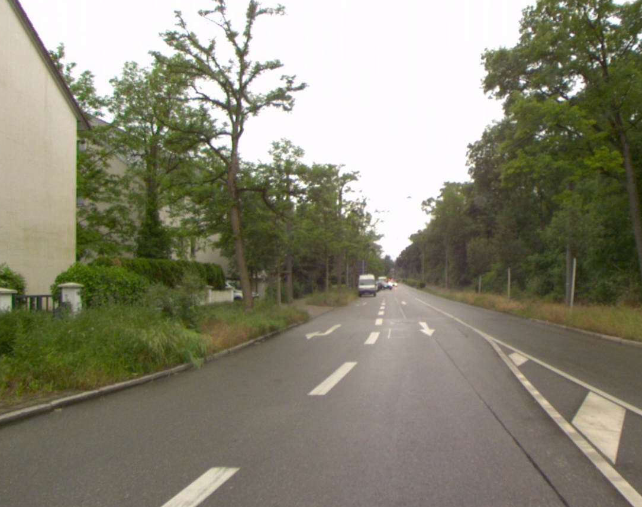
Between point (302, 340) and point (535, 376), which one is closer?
point (535, 376)

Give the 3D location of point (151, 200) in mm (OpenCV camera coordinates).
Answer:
(-8327, -2618, 29668)

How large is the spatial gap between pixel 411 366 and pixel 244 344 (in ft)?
16.3

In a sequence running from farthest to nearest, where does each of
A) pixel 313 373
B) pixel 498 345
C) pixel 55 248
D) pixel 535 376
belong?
pixel 55 248 > pixel 498 345 > pixel 313 373 > pixel 535 376

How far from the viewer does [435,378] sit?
28.7ft

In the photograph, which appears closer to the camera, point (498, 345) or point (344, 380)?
point (344, 380)

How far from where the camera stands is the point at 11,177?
2026cm

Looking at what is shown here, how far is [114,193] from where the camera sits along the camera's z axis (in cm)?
2955

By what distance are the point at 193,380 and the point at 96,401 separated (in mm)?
2279

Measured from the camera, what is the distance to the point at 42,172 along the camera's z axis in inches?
850

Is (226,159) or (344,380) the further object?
(226,159)

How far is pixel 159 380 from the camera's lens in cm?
963

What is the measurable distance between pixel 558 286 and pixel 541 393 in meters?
35.5

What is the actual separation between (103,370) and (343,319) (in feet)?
51.9

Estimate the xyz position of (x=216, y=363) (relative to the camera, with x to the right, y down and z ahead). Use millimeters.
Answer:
(-2046, 2335, 11662)

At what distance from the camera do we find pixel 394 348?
13.0m

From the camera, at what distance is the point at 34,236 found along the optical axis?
21.1 metres

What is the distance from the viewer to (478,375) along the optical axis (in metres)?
8.92

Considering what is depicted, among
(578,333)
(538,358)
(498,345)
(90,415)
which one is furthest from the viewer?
(578,333)

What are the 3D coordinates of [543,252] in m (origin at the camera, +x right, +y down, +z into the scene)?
(22.27, -0.14, 50.40)

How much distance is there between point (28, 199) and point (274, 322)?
10.2 metres

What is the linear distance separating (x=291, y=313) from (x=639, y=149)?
27.1m

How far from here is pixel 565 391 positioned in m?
7.55
